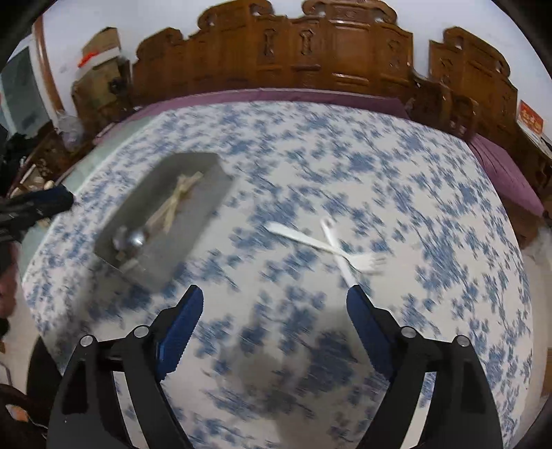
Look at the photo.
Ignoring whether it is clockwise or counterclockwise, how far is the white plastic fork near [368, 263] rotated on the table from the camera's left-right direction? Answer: Around 24 deg
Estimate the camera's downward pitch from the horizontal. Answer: Around 51 deg
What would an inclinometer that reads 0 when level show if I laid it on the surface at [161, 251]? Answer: Around 90 deg
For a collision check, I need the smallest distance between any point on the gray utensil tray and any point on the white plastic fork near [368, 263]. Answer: Around 8 cm
